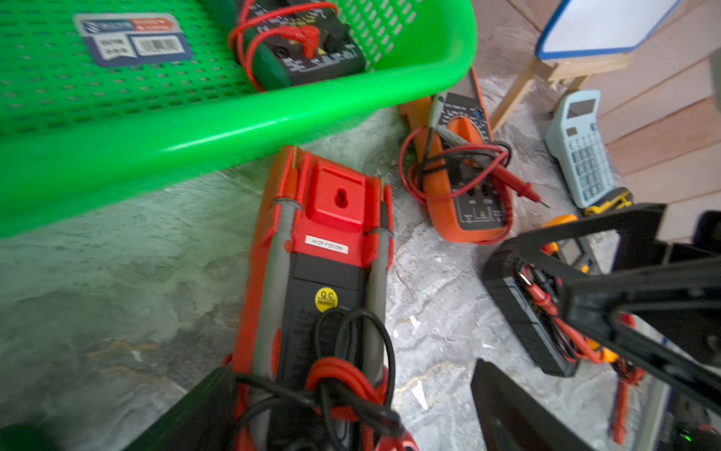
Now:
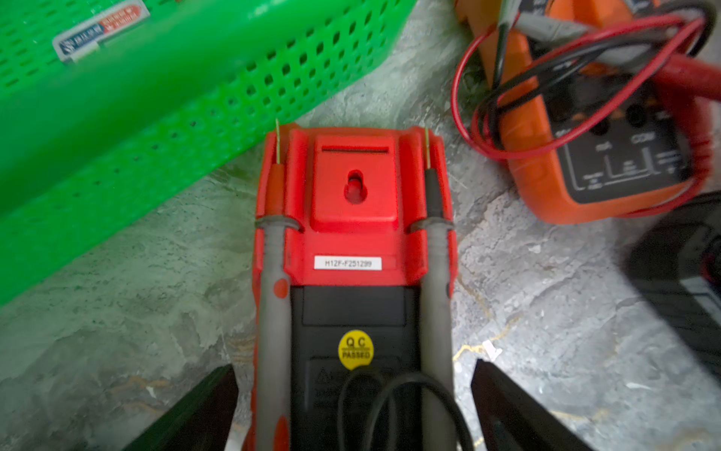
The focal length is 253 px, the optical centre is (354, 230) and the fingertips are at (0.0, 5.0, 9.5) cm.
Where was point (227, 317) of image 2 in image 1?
[225, 288]
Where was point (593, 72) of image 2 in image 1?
[468, 163]
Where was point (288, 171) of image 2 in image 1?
[301, 174]
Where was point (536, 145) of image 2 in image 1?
[443, 194]
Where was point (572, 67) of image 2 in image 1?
[459, 158]
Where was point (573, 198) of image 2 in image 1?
[460, 226]
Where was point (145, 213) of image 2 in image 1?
[153, 189]
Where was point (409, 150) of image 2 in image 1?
[371, 187]
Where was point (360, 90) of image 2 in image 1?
[340, 138]
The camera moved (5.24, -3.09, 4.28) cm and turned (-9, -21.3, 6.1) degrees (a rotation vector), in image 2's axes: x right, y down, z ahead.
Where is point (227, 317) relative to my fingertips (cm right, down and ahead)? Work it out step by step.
Same point in image 1: (225, 288)
Lens distortion: small
Corrected for the turn = (225, 288) rotated by (9, 21.3, -6.1) degrees = (334, 250)
Disparity in x = 334 - 227 = 107 px
Pixels from centre = 334 - 354 = -20 px
Depth = (focal length × move right - pixels from centre × move ahead) / disparity = (253 × 5.24 - (-20) × 4.28) / 107 = (1325.72 - (-85.6)) / 107 = 1411.32 / 107 = 13.2 cm
Right of the camera ≈ -6.6 cm
Down from the camera ≈ 4.3 cm
From the fingertips = (right, down, depth) - fingertips = (-6.6, 4.3, 13.2) - (0.0, 5.0, 9.5) = (-6.6, -0.7, 3.7) cm
Would the fingertips close on that exact spot? no
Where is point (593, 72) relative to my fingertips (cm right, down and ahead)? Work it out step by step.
Same point in image 1: (468, 163)
Lens distortion: small
Corrected for the turn = (468, 163) rotated by (9, 21.3, -6.1) degrees = (613, 66)
Disparity in x = 613 - 593 = 20 px
Pixels from centre = 613 - 354 = 259 px
Depth = (focal length × move right - pixels from centre × move ahead) / disparity = (253 × 5.24 - 259 × 4.28) / 20 = (1325.72 - 1108.52) / 20 = 217.2 / 20 = 10.9 cm
Right of the camera ≈ 10.4 cm
Down from the camera ≈ -6.4 cm
From the fingertips = (right, down, depth) - fingertips = (10.4, -6.4, 10.9) - (0.0, 5.0, 9.5) = (10.4, -11.4, 1.4) cm
Would the fingertips close on that exact spot? no
